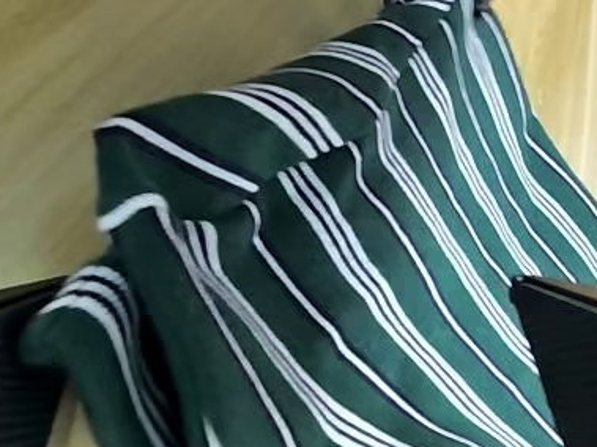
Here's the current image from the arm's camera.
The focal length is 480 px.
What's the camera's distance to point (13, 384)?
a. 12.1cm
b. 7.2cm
b
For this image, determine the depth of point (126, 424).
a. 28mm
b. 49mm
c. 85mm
c
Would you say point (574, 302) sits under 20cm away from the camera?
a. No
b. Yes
b
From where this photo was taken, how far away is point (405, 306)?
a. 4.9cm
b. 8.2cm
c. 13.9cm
c
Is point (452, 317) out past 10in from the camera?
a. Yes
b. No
b
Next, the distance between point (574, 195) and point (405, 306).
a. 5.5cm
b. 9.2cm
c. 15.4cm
c
